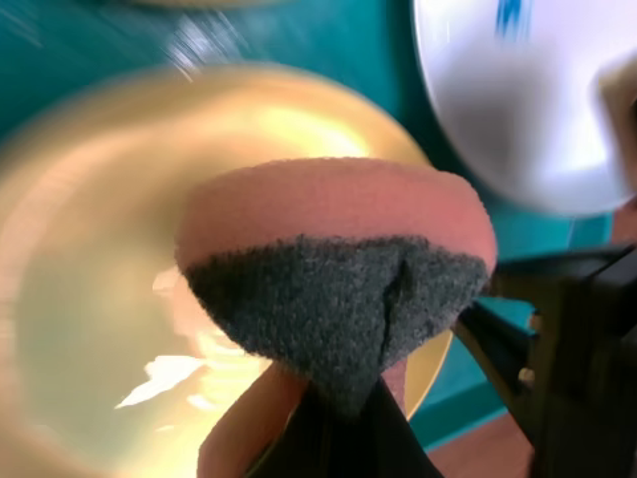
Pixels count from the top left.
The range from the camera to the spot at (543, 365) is 13.0 cm.
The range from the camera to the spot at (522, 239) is 21.5 cm.
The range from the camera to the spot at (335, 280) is 7.2 cm.
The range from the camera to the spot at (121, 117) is 13.1 cm.
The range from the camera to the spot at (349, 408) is 7.5 cm.
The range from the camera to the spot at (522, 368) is 15.0 cm.
